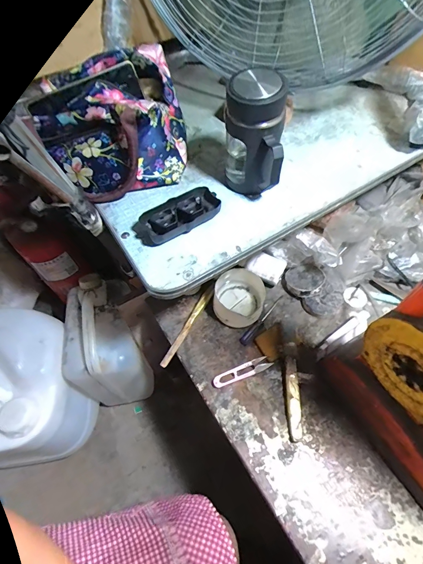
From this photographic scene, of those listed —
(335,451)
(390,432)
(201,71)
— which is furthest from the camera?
(201,71)

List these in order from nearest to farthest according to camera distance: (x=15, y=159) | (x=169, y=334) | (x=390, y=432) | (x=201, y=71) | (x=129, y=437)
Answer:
(x=15, y=159) < (x=390, y=432) < (x=169, y=334) < (x=201, y=71) < (x=129, y=437)

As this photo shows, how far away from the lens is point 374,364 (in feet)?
1.349

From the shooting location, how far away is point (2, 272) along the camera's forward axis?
3.079ft

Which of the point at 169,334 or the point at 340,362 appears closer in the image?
the point at 340,362

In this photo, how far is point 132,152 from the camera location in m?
0.431

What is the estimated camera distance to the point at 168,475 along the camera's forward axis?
30.92 inches

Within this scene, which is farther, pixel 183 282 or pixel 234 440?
pixel 234 440

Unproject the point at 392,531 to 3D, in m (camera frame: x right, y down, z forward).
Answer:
(0.236, 0.324, 0.411)

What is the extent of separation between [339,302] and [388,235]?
15.2cm

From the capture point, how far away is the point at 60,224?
26.15 inches

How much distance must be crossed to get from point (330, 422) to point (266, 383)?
11.2cm

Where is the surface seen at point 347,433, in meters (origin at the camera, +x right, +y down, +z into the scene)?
(0.207, 0.230, 0.478)

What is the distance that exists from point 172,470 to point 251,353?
458mm

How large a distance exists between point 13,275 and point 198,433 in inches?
28.09

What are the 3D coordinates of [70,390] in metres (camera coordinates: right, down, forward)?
(-0.306, 0.235, 0.683)

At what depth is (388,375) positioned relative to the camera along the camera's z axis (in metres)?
0.394

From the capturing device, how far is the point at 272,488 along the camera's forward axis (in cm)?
44.2

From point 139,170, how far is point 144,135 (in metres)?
0.048

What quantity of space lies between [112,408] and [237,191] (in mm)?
688

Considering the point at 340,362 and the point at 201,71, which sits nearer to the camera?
the point at 340,362

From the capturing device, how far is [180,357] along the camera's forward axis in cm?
54.4

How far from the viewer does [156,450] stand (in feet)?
2.689
